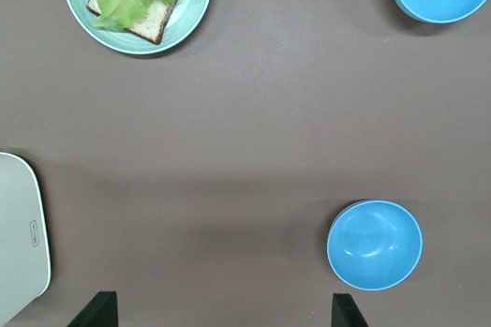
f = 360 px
the blue bowl at (374, 240) observed depth - 55.2 cm.
true width of the blue bowl at (374, 240) - 13.2 cm.
